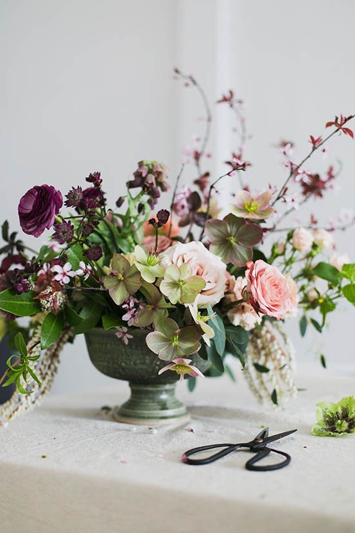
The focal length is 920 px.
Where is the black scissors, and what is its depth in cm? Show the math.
Pixel: (251, 445)
Endpoints: (181, 458), (287, 453)
Size in the image = √((287 − 181)² + (458 − 453)²) = 106 px
Real size ≈ 13.9 cm
Distance from the camera = focal length × real size ÷ size in the image = 920 × 13.9 ÷ 106 = 120.6 cm
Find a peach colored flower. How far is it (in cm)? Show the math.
Pixel: (199, 268)
Endpoints: (177, 244), (223, 295)
Size in the image = √((223 − 177)² + (295 − 244)²) = 69 px
Real size ≈ 9.5 cm
Distance from the camera = focal length × real size ÷ size in the image = 920 × 9.5 ÷ 69 = 126.7 cm
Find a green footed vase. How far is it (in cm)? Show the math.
Pixel: (140, 377)
Endpoints: (94, 329), (183, 422)
Size in the image = √((183 − 94)² + (422 − 329)²) = 129 px
Real size ≈ 19.9 cm
Distance from the camera = focal length × real size ÷ size in the image = 920 × 19.9 ÷ 129 = 141.9 cm
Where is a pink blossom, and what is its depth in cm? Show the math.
Pixel: (269, 289)
Endpoints: (250, 261), (284, 314)
Size in the image = √((284 − 250)² + (314 − 261)²) = 63 px
Real size ≈ 8.9 cm
Distance from the camera = focal length × real size ÷ size in the image = 920 × 8.9 ÷ 63 = 130.0 cm
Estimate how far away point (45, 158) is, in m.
1.980
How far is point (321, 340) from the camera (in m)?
2.058
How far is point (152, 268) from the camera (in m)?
1.261
